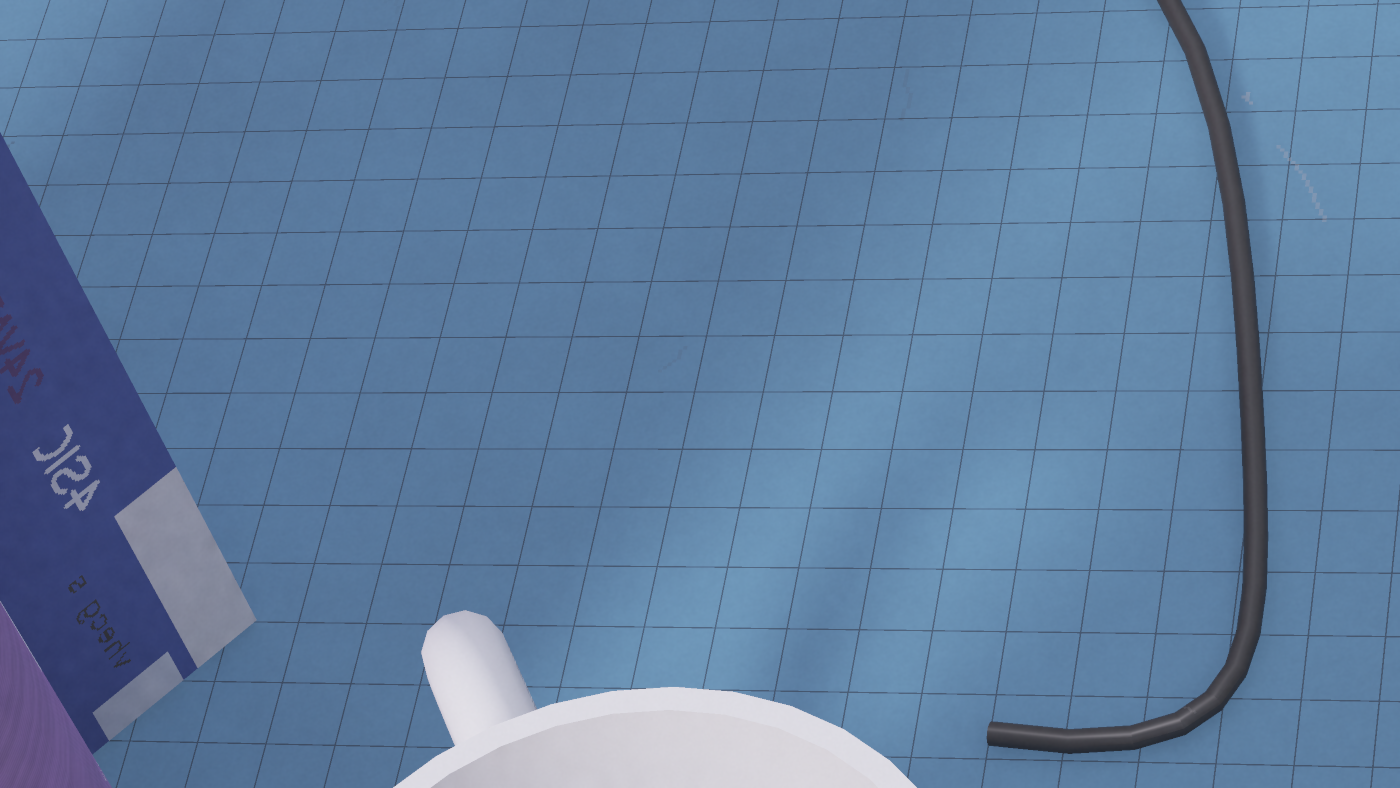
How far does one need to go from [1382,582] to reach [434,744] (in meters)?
0.124

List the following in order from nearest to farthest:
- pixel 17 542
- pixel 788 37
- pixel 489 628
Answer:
pixel 489 628 → pixel 17 542 → pixel 788 37

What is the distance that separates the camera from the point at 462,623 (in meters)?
0.519

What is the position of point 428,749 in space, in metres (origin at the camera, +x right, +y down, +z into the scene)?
(-0.035, 0.046, 0.590)

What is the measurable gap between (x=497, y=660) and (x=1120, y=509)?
0.110 metres

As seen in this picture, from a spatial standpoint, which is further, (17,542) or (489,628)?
(17,542)

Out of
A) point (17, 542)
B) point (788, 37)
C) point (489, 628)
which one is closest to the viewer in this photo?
point (489, 628)

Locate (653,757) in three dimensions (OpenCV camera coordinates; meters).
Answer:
(-0.005, 0.040, 0.497)

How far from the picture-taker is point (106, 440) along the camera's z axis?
0.572 metres

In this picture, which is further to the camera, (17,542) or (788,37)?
(788,37)

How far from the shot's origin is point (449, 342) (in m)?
0.633

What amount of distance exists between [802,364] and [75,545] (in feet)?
0.341

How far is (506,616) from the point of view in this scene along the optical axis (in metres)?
0.601

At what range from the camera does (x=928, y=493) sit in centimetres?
59.7

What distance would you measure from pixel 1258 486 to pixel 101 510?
0.148 metres

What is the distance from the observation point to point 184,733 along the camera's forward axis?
601mm

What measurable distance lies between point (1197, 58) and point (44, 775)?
0.203m

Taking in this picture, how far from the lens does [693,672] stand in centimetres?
58.8

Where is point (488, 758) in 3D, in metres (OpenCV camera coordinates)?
(-0.023, 0.040, 0.492)

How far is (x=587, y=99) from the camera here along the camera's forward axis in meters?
0.656

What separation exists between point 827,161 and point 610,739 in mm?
162

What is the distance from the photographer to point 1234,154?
2.029 feet
